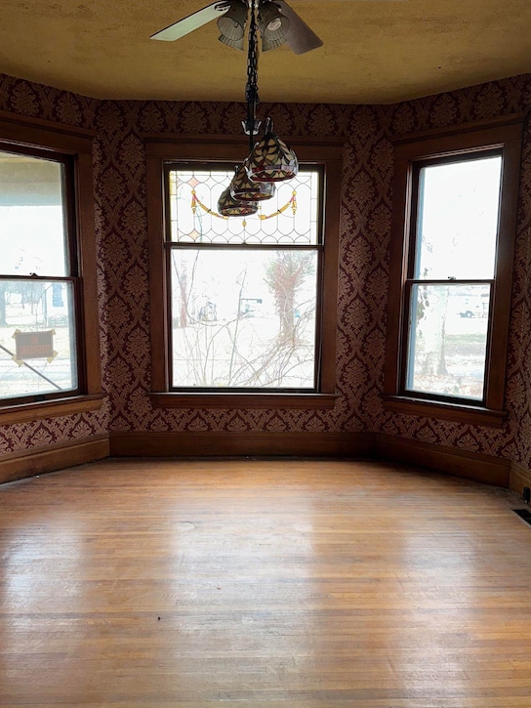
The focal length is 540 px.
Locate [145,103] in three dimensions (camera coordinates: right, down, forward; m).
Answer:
(-0.99, -2.07, 4.57)

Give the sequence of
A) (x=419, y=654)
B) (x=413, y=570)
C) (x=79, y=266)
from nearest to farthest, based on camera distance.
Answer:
(x=419, y=654), (x=413, y=570), (x=79, y=266)

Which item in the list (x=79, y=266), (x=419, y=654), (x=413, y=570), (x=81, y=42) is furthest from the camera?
(x=79, y=266)

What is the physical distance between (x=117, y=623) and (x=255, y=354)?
2.82 meters

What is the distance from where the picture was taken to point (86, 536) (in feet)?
10.6

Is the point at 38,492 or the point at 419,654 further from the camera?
the point at 38,492

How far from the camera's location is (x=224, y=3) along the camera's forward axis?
216 centimetres

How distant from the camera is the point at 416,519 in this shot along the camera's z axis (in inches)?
140

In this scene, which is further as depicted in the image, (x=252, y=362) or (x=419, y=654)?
(x=252, y=362)

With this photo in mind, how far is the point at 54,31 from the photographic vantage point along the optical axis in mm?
3296

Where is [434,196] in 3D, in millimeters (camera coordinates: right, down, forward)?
(1376, -1274, 4488)

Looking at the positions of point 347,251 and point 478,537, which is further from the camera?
point 347,251

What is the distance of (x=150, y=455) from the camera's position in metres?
4.89

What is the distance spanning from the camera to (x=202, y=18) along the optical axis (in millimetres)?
2305

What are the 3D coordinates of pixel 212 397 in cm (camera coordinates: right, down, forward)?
(-47, 39, 482)

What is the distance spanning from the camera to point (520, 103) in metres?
3.96

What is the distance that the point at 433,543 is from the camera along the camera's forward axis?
3199mm

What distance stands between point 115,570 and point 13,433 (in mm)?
1924

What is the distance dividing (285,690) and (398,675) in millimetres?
451

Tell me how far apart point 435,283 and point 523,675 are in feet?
9.93

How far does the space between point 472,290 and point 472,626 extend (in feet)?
8.65

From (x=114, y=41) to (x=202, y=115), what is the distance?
48.9 inches

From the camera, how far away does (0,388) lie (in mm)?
4181
